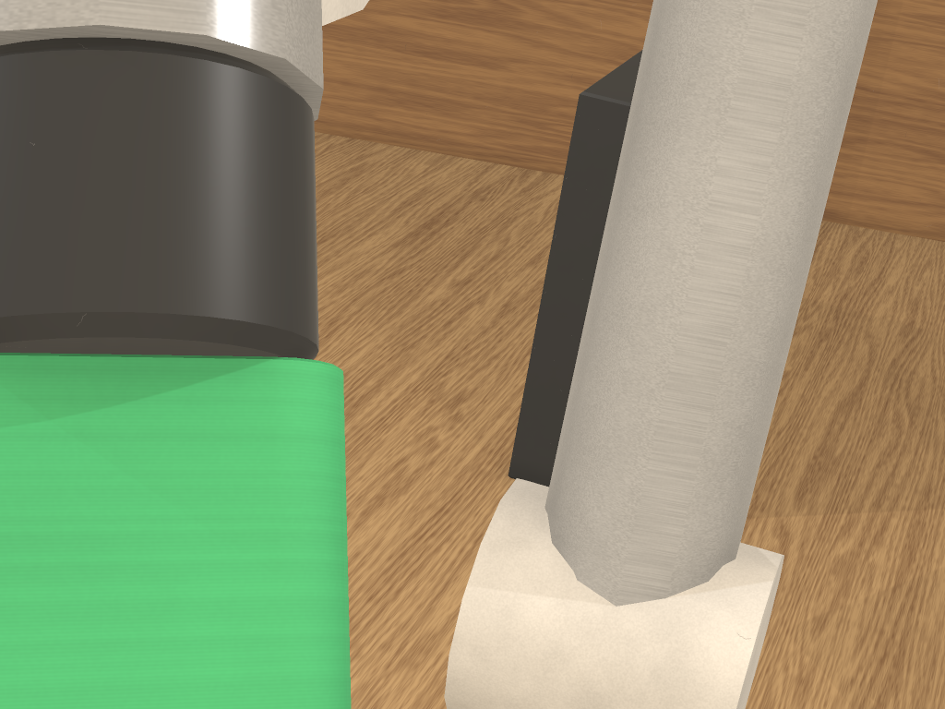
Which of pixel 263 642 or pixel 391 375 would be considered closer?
pixel 263 642

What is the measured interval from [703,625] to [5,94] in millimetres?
378

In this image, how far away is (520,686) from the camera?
597mm

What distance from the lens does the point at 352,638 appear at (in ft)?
7.221

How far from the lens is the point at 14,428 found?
258mm

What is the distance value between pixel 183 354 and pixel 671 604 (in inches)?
13.69

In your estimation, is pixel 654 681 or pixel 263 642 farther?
pixel 654 681

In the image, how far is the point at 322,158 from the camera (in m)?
3.965

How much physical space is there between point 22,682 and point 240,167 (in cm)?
8.0

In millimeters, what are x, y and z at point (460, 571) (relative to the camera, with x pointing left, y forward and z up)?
(15, 2392, -289)

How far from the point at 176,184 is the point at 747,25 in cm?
30.9

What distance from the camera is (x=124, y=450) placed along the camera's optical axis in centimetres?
26.2

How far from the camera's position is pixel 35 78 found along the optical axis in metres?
0.256

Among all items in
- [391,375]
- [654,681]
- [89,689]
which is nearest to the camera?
[89,689]

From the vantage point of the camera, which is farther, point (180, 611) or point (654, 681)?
point (654, 681)

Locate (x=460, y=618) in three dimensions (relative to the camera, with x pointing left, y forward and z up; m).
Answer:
(0.004, 0.598, -0.088)

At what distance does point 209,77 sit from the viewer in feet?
0.859

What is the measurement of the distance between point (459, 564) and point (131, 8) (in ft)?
7.145

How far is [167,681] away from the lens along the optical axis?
0.257 m

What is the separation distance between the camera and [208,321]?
0.839ft

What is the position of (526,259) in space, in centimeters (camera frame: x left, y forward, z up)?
(-10.7, 356.6, 18.8)

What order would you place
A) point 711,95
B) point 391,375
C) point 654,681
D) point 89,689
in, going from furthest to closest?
1. point 391,375
2. point 654,681
3. point 711,95
4. point 89,689

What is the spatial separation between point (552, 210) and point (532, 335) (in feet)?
2.409
